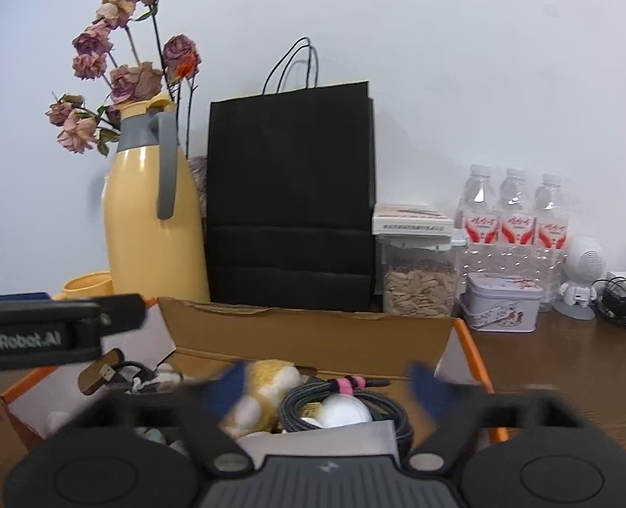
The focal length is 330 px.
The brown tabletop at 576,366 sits 0.286 metres from the camera.
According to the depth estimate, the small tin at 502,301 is 0.385 metres from the camera.
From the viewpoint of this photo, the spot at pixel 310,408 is 0.207 metres away.
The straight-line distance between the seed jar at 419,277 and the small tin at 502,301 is 0.119 metres.
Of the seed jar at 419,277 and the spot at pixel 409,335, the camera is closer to the spot at pixel 409,335.
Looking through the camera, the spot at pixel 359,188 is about 0.423 metres away.
